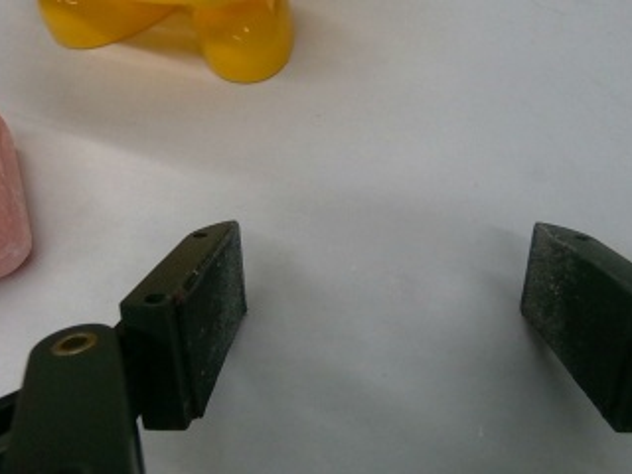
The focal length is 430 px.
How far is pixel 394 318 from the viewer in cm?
10.3

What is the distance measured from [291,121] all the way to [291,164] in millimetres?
17

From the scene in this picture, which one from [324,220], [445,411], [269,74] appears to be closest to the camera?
[445,411]

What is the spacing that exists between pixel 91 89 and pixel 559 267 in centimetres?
14.7

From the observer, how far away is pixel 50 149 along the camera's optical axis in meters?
0.134

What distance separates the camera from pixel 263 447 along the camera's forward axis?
0.091 meters

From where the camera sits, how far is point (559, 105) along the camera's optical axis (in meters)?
0.132

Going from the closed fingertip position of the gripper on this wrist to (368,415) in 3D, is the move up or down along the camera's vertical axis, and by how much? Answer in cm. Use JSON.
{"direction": "down", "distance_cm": 3.2}

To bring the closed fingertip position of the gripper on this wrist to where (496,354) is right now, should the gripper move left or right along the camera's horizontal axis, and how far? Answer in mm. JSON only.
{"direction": "right", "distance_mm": 25}

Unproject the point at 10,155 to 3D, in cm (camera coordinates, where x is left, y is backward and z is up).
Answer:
(8.0, -11.9, 2.2)

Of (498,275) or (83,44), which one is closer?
(498,275)

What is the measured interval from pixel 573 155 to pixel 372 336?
8.3 centimetres

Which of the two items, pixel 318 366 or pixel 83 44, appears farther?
pixel 83 44

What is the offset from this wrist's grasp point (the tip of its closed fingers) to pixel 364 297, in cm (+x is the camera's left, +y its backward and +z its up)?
(0.5, 0.6, -0.8)

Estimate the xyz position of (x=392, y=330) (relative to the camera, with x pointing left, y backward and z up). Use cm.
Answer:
(-1.8, -10.1, -2.2)

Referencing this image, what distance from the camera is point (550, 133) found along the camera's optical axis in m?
0.127

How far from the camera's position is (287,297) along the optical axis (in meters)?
0.107

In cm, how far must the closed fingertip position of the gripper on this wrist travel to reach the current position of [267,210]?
3.4

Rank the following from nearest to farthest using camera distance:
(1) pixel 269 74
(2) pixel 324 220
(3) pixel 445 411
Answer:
(3) pixel 445 411
(2) pixel 324 220
(1) pixel 269 74

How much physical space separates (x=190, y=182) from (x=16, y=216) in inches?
1.62

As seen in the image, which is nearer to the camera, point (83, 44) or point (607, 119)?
point (607, 119)

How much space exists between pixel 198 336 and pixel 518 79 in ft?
0.425

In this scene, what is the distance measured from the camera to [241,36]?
5.29 inches

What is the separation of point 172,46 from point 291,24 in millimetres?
43

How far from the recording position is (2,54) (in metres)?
0.156

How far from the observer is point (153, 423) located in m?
0.068

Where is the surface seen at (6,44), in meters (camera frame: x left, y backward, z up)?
(0.108, -0.158, 0.068)
